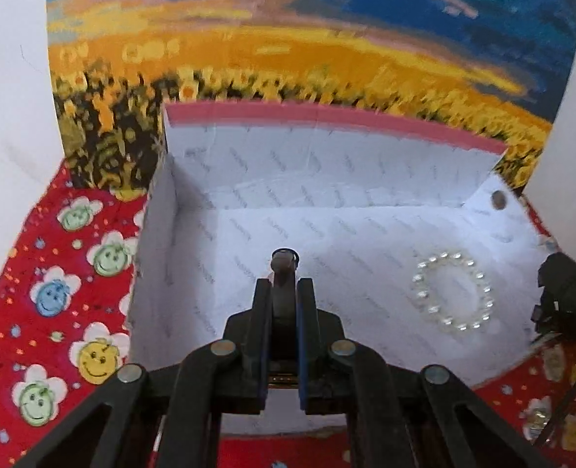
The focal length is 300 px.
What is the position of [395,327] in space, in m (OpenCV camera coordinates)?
(0.068, 0.060, 0.176)

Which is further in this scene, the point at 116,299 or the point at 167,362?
the point at 116,299

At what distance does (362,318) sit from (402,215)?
11.2 centimetres

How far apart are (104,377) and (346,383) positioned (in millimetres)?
136

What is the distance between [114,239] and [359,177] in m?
0.191

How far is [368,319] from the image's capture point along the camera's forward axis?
179mm

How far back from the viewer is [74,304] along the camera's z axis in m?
0.153

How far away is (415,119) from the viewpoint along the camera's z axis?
18.4 centimetres

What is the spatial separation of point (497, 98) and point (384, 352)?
0.240 meters

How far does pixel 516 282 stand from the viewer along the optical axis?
20.7cm

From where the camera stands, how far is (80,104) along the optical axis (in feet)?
0.563

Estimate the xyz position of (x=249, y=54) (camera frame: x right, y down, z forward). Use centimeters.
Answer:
(-2.5, -11.8, 17.2)

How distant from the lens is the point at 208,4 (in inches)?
5.69

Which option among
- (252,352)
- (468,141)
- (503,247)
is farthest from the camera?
(503,247)

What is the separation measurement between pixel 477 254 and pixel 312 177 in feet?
0.540

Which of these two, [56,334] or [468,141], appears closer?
[56,334]

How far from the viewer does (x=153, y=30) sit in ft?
0.489

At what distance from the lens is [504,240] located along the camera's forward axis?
8.86 inches

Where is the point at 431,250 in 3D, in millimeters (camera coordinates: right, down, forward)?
(117, 15, 226)

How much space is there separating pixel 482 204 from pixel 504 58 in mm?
142

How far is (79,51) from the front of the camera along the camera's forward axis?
0.145m

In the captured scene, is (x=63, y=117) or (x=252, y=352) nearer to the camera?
(x=252, y=352)

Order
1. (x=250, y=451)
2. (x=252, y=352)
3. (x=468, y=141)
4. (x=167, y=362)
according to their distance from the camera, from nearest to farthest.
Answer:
(x=252, y=352) → (x=250, y=451) → (x=167, y=362) → (x=468, y=141)
